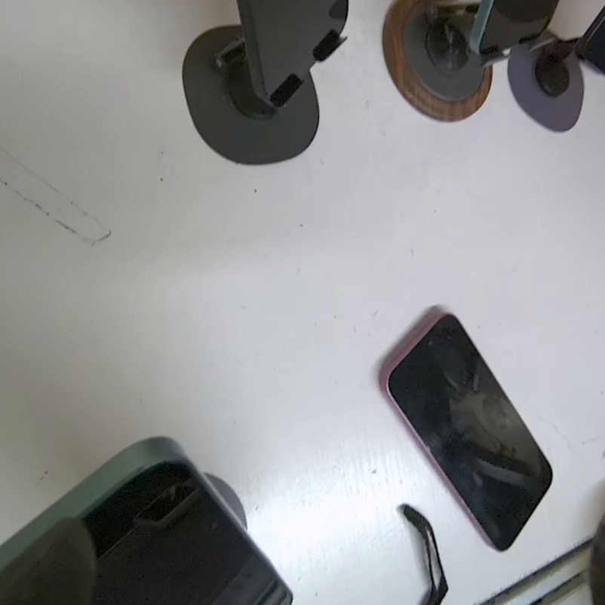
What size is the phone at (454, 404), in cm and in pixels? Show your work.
Physical size: about 14.6 cm
Opposite edges: (409, 338), (530, 515)
Size in the image = sqrt((530 - 409)^2 + (515 - 338)^2) = 214 px
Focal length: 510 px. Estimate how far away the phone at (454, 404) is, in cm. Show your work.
Distance from the camera = focal length * physical size / size in the image = 510 * 14.6 / 214 = 34.8 cm
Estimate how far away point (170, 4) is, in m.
0.29
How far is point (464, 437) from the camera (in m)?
0.33
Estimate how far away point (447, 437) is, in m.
0.32
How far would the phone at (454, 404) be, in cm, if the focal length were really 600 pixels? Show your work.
Distance from the camera = focal length * physical size / size in the image = 600 * 14.6 / 214 = 40.9 cm
